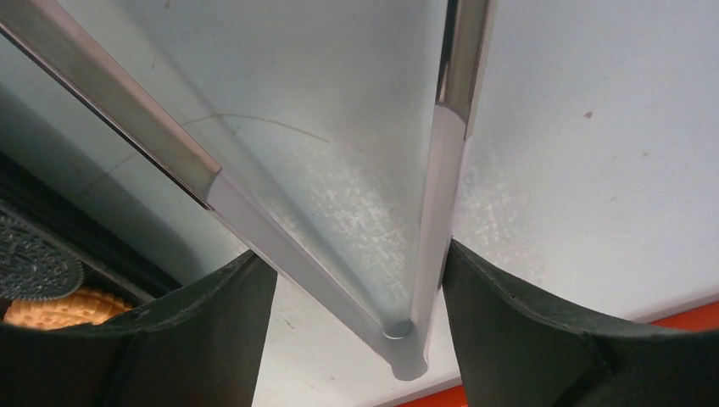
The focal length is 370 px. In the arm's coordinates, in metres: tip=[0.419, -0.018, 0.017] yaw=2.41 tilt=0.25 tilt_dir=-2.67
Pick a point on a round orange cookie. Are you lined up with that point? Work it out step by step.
Round orange cookie: at (91, 305)
Where the gripper would land: (357, 238)
Offset right in the image ≈ -0.110 m
Offset up in the image ≈ -0.018 m
Image right, in the arm's axes = (cos(yaw), sin(yaw)) = (cos(2.41), sin(2.41)) = (-0.744, 0.668)
Image up, in the arm's axes = (-sin(yaw), cos(yaw)) = (-0.668, -0.744)
Move = offset right × image right + offset up × image up = -0.110 × (-0.744, 0.668) + (-0.018) × (-0.668, -0.744) = (0.094, -0.060) m
Goal = tip + move = (0.419, -0.018) + (0.094, -0.060) = (0.513, -0.078) m
Distance to move = √(0.094² + (-0.060)²) = 0.112 m
Lined up (within 0.02 m)? 0.112 ≥ 0.02, so no
